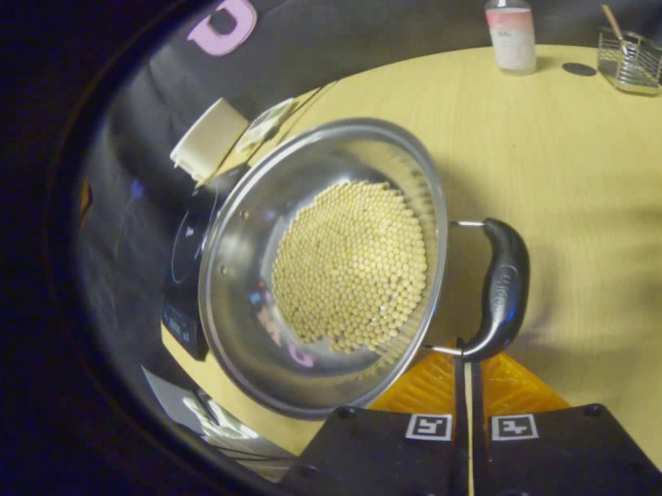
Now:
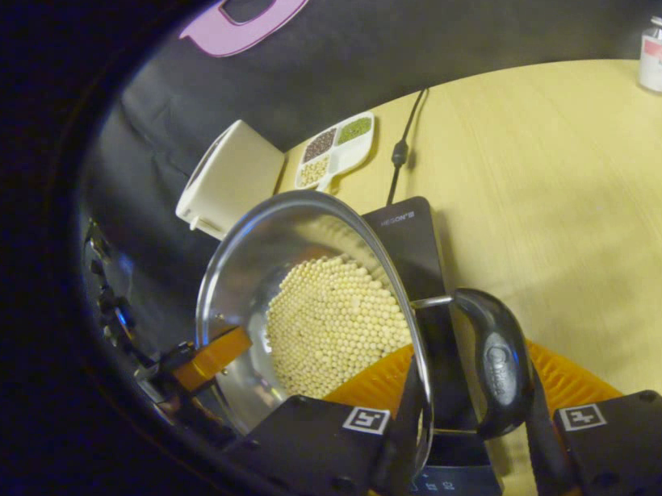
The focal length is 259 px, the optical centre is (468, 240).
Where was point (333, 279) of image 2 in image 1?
[369, 202]
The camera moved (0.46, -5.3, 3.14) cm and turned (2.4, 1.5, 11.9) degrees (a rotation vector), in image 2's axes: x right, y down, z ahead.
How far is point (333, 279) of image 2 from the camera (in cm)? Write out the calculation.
Same point in image 1: (369, 202)
Lens distortion: too large to triangulate
Depth ≈ 21.1 cm
